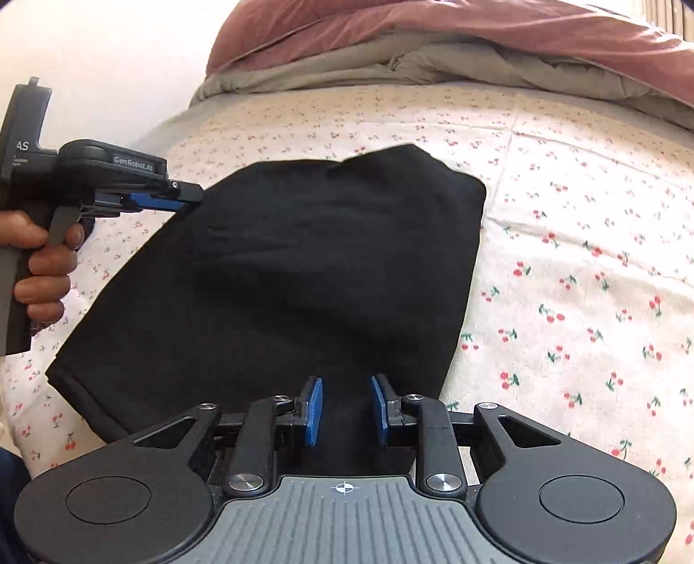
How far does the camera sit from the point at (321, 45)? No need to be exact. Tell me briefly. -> Depth: 53 cm.
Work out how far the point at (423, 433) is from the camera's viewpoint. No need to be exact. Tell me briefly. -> Estimated at 7 cm.
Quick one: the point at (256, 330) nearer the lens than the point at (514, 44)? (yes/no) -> Yes.
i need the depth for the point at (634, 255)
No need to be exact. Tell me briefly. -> Roughly 20 cm from the viewpoint.
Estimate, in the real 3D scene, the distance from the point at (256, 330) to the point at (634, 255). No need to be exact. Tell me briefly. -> Best guess: 28 cm.
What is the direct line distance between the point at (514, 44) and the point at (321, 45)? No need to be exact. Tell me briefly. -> Around 35 cm, point to point.
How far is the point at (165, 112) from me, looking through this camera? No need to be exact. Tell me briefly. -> It's roughly 118 cm from the lens.
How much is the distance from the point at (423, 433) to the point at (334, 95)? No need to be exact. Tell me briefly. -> Around 60 cm.
